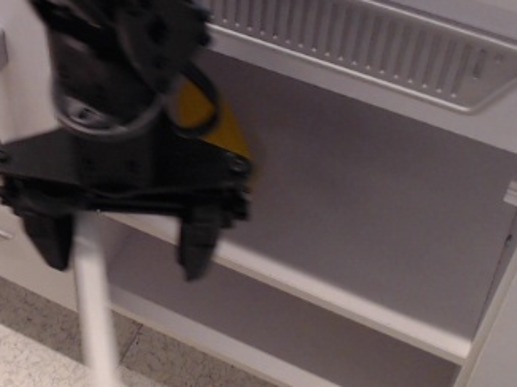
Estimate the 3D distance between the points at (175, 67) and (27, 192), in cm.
9.7
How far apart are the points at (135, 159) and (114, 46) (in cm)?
6.0
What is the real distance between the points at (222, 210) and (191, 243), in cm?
1.9
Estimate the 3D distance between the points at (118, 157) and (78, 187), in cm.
2.8
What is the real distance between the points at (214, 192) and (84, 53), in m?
0.096
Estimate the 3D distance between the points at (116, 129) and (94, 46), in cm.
3.5
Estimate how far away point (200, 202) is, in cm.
37.6
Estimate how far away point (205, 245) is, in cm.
38.5
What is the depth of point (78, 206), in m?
0.393
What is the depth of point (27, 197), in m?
0.384
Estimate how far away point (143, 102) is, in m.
0.333
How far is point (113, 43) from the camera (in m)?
0.307
